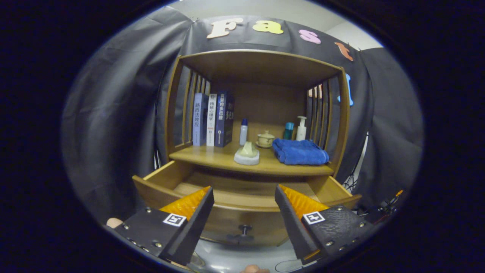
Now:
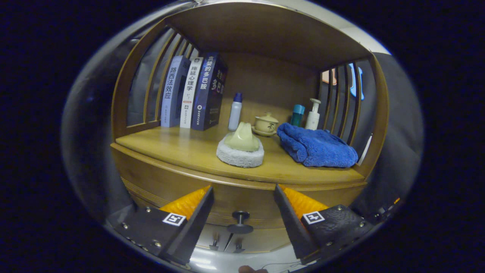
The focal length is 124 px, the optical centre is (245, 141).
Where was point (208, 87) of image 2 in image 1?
[223, 118]
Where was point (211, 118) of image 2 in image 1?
[227, 138]
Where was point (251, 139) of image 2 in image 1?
[251, 150]
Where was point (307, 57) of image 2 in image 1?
[293, 82]
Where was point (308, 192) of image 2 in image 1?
[283, 177]
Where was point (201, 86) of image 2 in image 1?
[219, 117]
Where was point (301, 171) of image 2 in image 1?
[282, 167]
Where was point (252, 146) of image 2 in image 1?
[252, 154]
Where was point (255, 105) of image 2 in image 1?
[258, 125]
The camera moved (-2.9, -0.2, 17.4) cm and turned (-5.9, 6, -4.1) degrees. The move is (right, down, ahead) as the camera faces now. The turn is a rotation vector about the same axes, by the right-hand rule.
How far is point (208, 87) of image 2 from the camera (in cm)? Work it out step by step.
Same point in image 1: (223, 118)
Lens distortion: too large to triangulate
Estimated depth ≈ 28.9 cm
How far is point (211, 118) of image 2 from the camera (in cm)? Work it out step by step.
Same point in image 1: (227, 138)
Lens distortion: small
With the camera's turn undone = (227, 138) rotated by (5.9, -6, 4.1) degrees = (214, 123)
Disparity in y = 123 - 118 = 5 px, too small to triangulate
Estimated depth ≈ 37.6 cm
